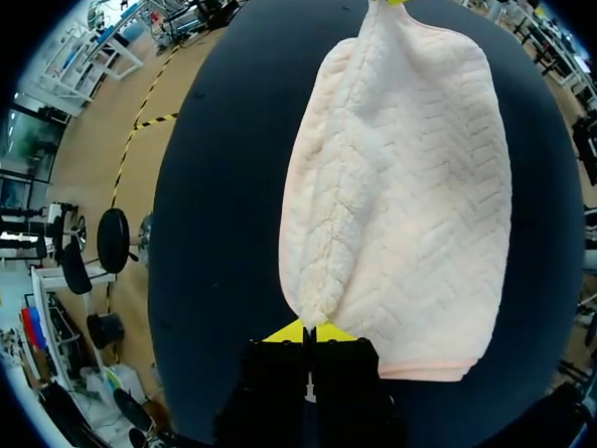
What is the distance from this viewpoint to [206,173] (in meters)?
0.188

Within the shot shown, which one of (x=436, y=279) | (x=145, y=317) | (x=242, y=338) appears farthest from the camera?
(x=145, y=317)

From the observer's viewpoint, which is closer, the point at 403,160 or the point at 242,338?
the point at 403,160

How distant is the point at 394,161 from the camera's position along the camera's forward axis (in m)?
0.136

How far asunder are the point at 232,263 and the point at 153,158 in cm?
135.9

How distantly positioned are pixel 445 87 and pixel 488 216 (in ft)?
0.455

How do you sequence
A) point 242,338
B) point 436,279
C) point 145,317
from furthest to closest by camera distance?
point 145,317, point 242,338, point 436,279

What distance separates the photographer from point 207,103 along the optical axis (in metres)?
0.199

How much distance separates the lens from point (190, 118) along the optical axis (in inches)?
7.89

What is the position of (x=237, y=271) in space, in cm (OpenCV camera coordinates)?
(-5.2, 4.0, 17.4)

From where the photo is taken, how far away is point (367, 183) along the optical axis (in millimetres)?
128

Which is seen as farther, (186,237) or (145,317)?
(145,317)

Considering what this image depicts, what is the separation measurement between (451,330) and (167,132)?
1.542 metres

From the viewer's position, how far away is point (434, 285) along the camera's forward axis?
5.00 inches

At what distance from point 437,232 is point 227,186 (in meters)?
0.177

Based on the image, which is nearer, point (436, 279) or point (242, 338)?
point (436, 279)

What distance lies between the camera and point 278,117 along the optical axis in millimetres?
183

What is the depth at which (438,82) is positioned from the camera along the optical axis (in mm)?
147

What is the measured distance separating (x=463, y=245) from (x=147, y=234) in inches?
51.09

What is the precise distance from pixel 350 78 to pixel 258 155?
0.104 m

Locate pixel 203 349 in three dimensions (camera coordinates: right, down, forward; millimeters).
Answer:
(-97, 124, 171)

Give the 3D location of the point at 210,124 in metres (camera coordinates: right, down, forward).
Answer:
(-0.092, -0.106, 0.194)

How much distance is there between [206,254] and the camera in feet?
0.588
